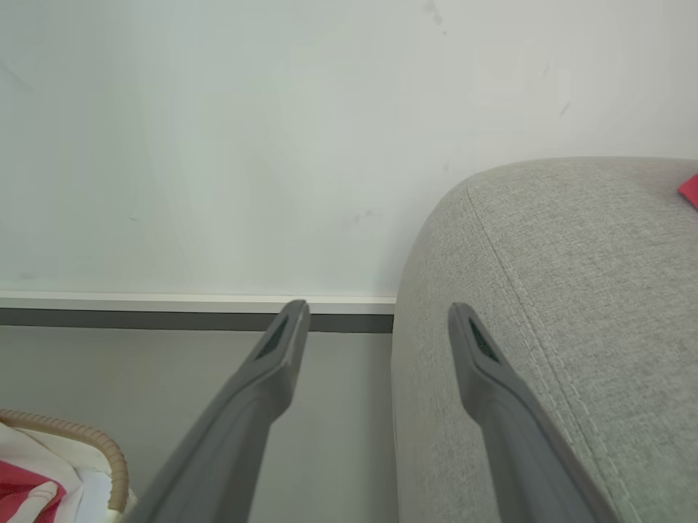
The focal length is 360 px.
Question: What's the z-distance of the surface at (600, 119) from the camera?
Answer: Estimated at 38.0 centimeters.

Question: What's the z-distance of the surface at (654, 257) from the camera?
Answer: Estimated at 14.3 centimeters.

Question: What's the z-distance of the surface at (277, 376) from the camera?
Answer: Estimated at 8.2 centimeters.

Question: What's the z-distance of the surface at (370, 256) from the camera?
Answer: Estimated at 50.3 centimeters.

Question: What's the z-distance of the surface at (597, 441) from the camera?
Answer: Estimated at 9.7 centimeters.

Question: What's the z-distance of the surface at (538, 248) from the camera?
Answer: Estimated at 17.4 centimeters.

